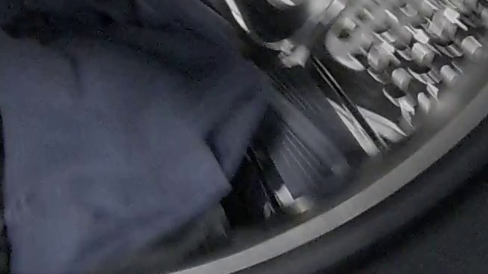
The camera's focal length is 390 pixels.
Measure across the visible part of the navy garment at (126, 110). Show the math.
Actual size ~ 12.6 cm
Edges: (2, 128), (267, 91)
Size in pixels = sqrt((267 - 2)**2 + (128 - 91)**2) = 268 px
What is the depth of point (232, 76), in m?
0.190
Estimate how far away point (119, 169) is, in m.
0.154
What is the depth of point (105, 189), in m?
0.152
